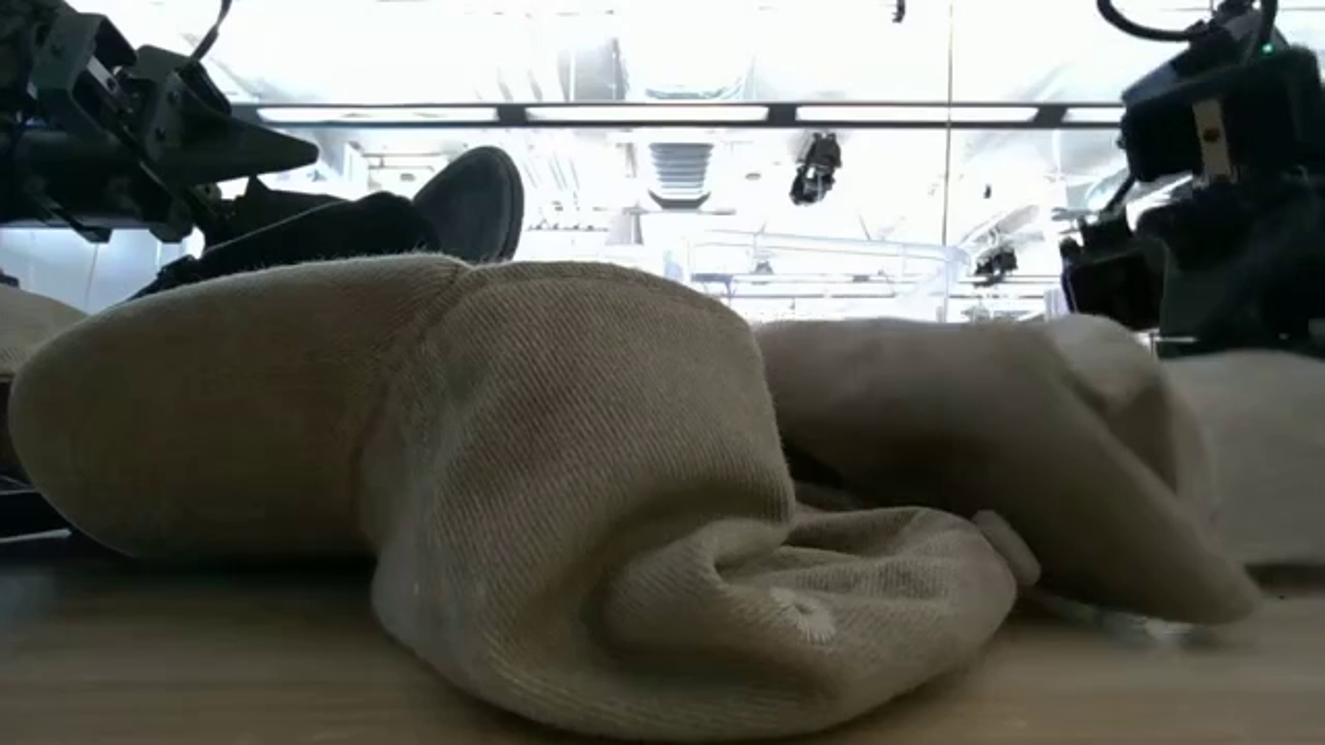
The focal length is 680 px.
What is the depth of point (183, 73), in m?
0.399
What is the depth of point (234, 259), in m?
0.416
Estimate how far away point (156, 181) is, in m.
0.347
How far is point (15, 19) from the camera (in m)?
0.376
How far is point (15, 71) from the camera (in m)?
0.374
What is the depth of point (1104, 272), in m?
0.347
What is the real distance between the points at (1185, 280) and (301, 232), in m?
0.457
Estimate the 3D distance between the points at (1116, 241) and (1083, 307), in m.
0.036
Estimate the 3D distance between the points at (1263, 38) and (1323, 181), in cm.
7.6
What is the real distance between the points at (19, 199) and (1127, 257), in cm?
58.7
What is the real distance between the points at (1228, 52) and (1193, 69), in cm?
1.4
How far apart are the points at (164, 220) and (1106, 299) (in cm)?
52.5
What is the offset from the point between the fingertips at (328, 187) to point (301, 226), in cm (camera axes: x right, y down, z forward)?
-2.5, 2.0, 1.6
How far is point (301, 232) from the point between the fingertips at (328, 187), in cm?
3.9
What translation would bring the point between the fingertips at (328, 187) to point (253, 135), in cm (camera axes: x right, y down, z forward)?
-2.5, -2.0, -3.1
